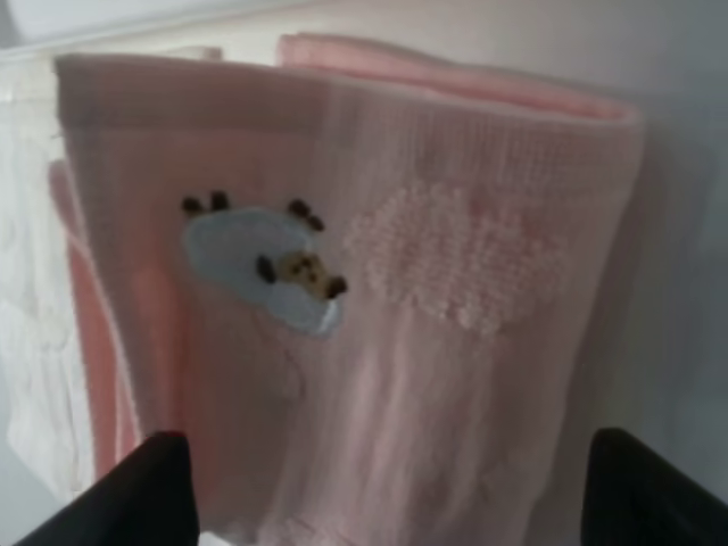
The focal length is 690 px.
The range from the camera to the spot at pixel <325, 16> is 199 millimetres.
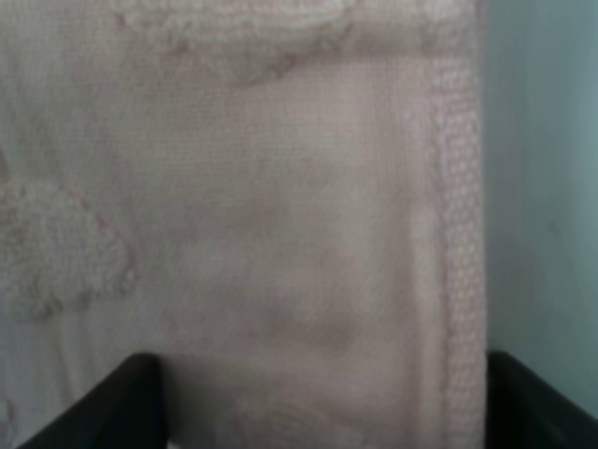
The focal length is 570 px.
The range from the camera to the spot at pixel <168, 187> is 108 millimetres.
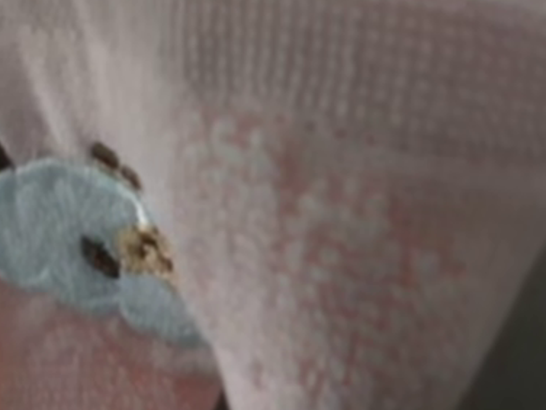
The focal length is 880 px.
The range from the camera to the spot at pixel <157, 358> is 134 millimetres.
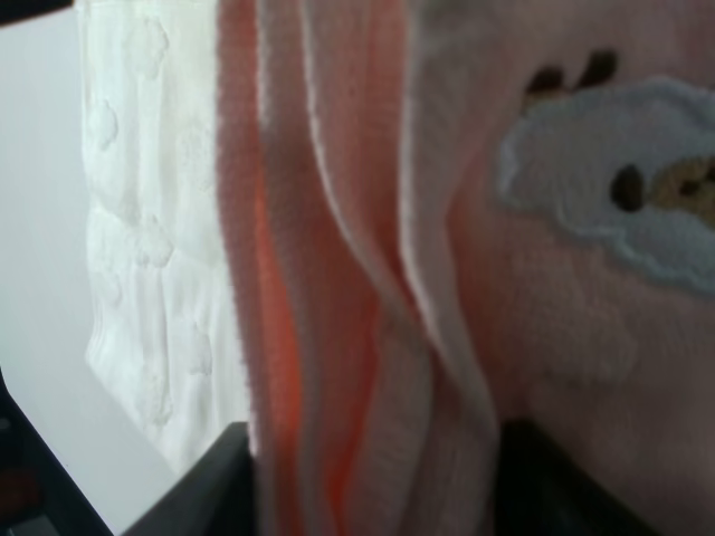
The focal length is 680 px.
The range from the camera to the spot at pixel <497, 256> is 126 millimetres.
